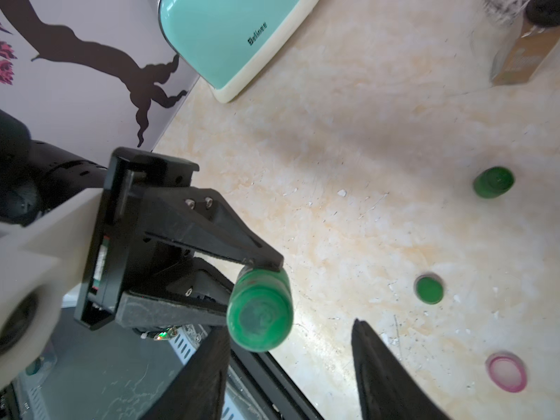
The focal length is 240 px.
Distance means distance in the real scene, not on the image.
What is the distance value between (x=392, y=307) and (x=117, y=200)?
337 mm

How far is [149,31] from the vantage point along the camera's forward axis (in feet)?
1.661

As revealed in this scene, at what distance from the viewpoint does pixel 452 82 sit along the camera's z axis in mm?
341

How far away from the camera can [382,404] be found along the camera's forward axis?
7.3 cm

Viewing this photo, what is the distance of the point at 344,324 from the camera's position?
0.345 metres

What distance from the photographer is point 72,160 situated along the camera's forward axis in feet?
0.565

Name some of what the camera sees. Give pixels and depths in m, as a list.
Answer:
- lid (259,315): 0.119 m

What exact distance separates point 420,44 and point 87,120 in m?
0.670

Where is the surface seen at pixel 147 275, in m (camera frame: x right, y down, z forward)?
(-0.081, 0.037, 0.148)

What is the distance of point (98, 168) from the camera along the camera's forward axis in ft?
0.574

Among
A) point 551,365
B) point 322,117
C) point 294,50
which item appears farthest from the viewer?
point 294,50

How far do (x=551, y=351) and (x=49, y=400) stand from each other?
91.7 centimetres

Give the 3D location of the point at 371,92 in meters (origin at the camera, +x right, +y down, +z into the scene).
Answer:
(0.157, -0.187, 0.389)

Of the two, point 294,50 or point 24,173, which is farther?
point 294,50

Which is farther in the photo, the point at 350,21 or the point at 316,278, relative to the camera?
the point at 350,21

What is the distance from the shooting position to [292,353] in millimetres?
368

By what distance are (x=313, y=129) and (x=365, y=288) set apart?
0.264 meters

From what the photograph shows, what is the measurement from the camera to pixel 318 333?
0.358 meters
